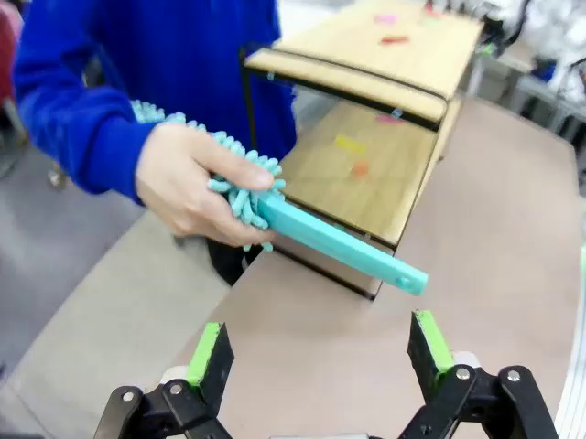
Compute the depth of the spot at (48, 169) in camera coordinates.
Looks like 208.8 cm.
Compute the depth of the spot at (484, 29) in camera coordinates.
Looks like 67.5 cm.
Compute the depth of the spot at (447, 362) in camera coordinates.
Looks like 10.0 cm.
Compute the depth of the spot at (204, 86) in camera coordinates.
Looks like 51.3 cm.
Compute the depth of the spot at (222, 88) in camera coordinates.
Looks like 53.4 cm.
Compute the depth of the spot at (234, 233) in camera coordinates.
Looks like 25.0 cm.
